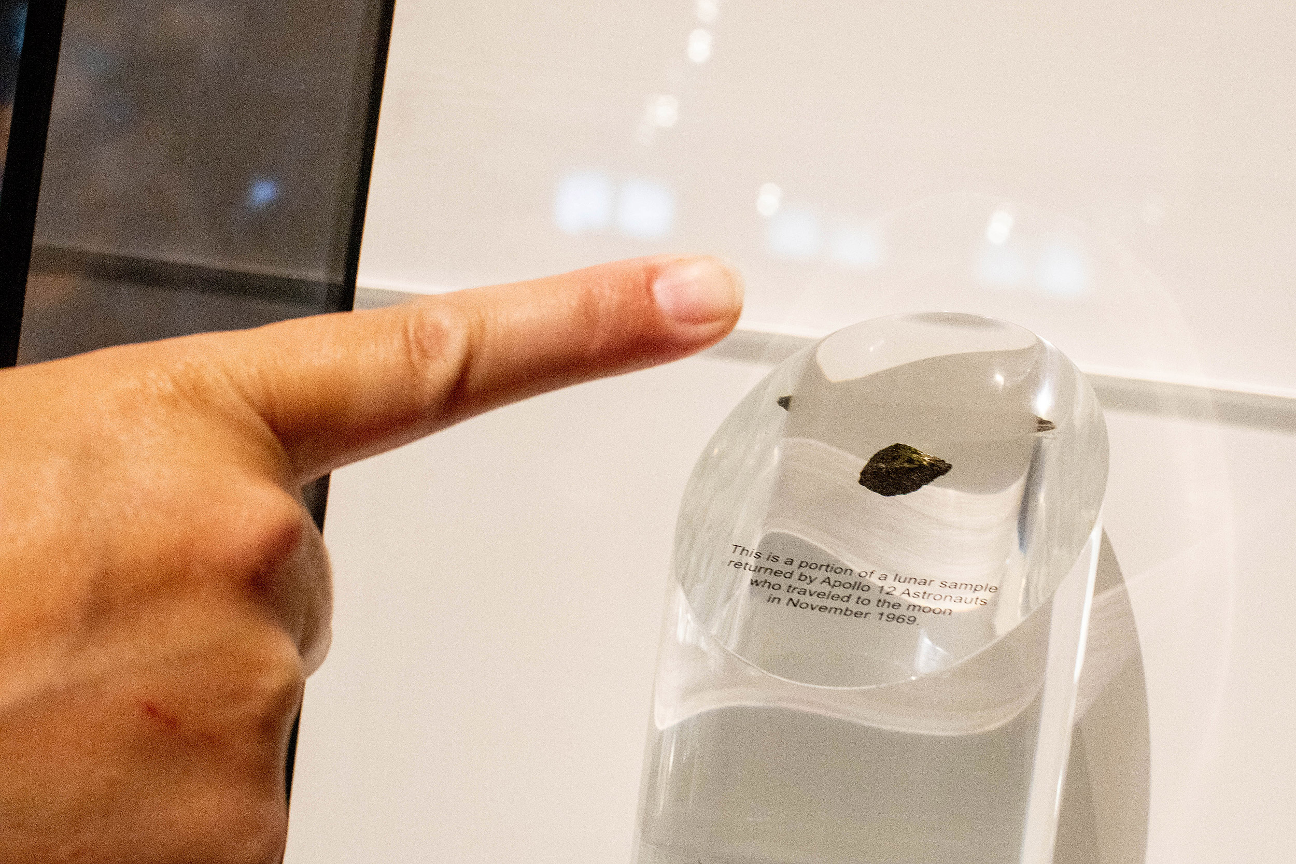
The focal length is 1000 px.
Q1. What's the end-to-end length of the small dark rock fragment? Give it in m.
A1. 0.016m

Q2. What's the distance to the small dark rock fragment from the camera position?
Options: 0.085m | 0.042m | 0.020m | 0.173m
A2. 0.173m

